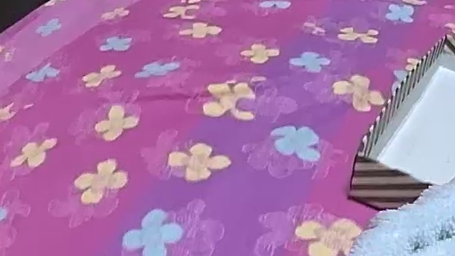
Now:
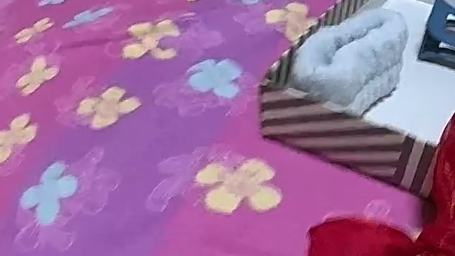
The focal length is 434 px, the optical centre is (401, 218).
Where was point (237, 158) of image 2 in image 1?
[329, 217]
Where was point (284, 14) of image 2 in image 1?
[349, 86]
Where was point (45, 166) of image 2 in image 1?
[144, 212]
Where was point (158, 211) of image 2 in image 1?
out of view
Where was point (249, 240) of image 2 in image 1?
out of view
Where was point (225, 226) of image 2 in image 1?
out of view
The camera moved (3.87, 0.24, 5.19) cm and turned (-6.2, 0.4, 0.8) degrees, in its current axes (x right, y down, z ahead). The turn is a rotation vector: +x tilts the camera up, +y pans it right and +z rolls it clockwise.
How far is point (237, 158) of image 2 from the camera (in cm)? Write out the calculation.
Match in image 1: (329, 217)
Lens distortion: too large to triangulate
Depth ~ 21.6 cm
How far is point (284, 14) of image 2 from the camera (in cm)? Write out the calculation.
Match in image 1: (349, 86)
Lens distortion: too large to triangulate
Depth ~ 29.2 cm
